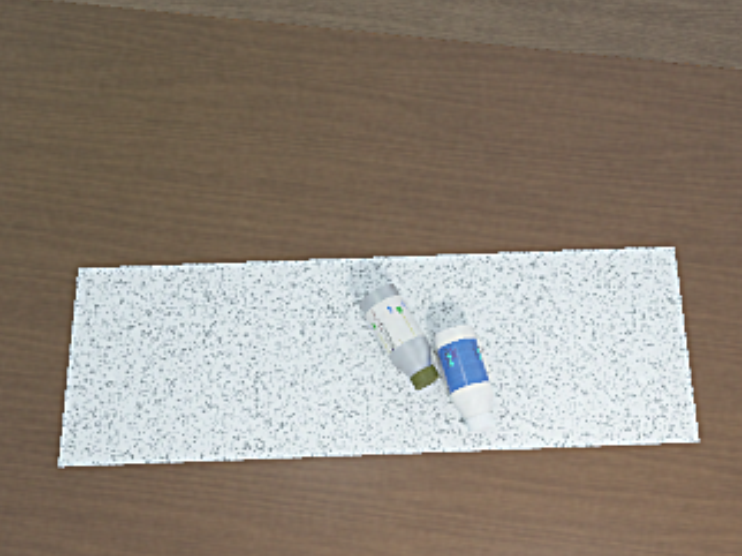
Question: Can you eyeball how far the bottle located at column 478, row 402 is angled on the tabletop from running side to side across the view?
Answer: 75 deg

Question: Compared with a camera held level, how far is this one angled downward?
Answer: 70 deg

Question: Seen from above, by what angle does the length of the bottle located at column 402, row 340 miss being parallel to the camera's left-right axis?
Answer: 62 deg

